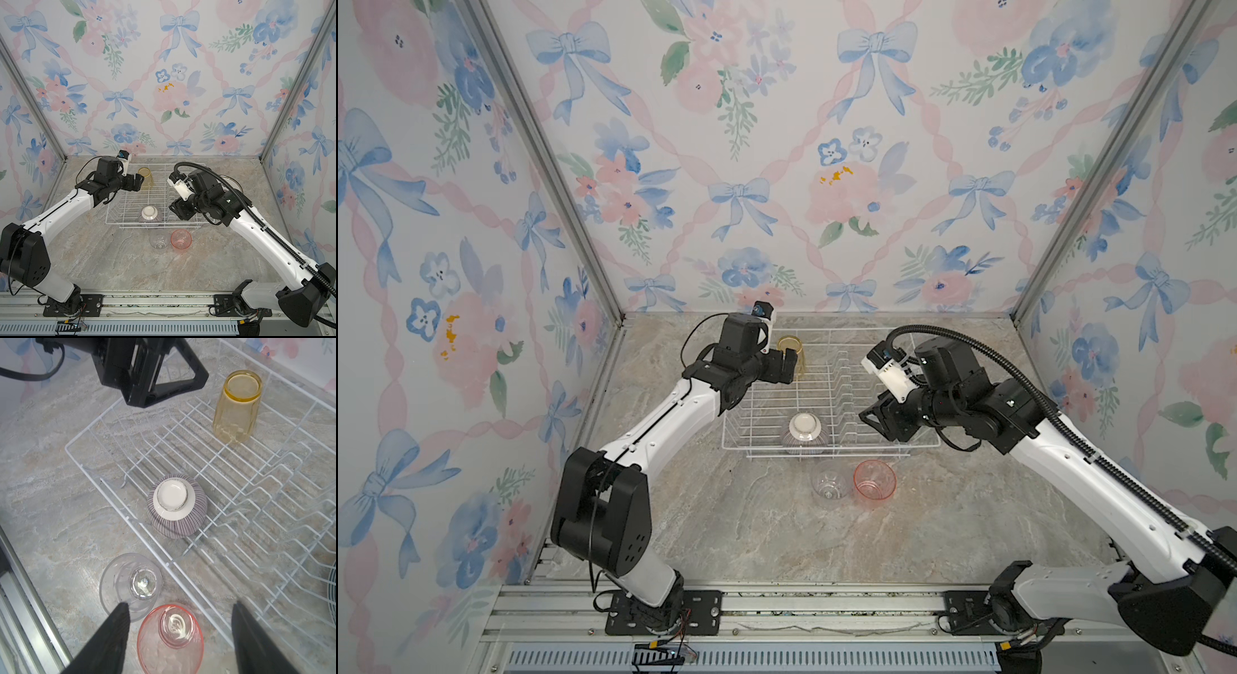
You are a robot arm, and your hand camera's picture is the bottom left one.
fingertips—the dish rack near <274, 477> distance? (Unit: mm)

351 millimetres

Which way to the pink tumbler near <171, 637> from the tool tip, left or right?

Left

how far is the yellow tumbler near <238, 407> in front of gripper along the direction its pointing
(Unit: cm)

28.0 centimetres

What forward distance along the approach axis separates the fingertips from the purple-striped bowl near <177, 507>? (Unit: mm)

195 millimetres

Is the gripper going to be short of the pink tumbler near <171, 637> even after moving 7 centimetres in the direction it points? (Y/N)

Y

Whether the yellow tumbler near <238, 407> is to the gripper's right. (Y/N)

Y

